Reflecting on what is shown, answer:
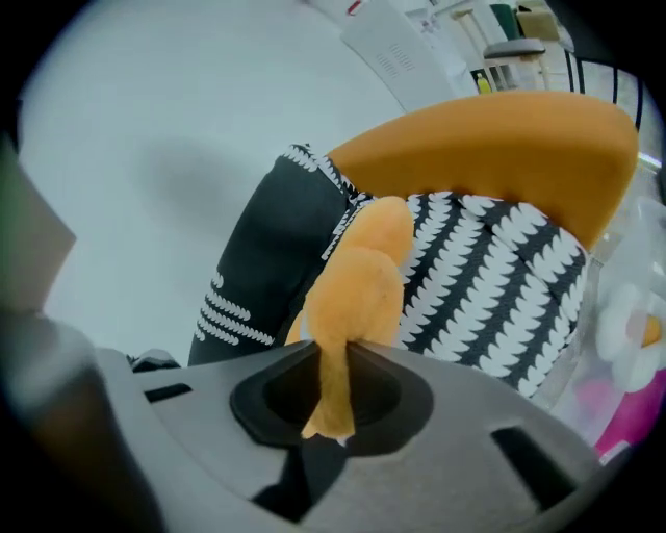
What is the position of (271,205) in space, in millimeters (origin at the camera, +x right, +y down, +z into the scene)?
(-187, -162, 431)

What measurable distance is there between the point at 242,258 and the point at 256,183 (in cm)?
24.3

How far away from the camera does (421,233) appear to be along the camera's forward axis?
0.263m

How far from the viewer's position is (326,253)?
0.478 m

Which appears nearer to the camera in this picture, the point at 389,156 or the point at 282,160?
the point at 389,156

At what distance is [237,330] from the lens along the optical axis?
0.488 m

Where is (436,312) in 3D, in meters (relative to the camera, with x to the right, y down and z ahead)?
(0.147, 0.076, 0.198)

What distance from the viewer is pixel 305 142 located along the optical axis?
45.8 cm

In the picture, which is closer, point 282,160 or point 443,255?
point 443,255

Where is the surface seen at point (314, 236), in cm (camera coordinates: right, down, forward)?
(-6.1, -7.3, 47.4)

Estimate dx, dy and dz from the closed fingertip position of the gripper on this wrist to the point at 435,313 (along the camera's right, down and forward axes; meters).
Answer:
(0.153, 0.024, 0.092)

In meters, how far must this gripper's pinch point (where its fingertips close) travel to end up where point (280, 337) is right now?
0.478

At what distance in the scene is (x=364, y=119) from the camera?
1.646 feet

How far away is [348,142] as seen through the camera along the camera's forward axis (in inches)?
14.00

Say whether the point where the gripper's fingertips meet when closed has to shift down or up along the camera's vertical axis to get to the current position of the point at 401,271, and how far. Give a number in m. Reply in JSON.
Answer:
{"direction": "up", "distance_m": 0.034}

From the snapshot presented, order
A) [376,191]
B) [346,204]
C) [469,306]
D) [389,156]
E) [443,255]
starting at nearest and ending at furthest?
[469,306] → [443,255] → [389,156] → [376,191] → [346,204]

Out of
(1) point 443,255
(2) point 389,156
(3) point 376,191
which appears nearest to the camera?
(1) point 443,255

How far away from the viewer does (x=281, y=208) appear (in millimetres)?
438

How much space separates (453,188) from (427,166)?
5.7 cm

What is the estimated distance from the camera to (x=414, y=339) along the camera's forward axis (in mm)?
204

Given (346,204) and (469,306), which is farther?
(346,204)

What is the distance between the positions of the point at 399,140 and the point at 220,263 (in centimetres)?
58.0

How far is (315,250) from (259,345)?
42.1 centimetres

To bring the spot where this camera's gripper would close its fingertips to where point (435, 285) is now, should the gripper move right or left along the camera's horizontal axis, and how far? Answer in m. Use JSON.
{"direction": "right", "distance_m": 0.159}

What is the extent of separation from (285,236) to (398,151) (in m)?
0.362

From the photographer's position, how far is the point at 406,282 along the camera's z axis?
0.826 ft

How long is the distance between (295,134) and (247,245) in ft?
1.299
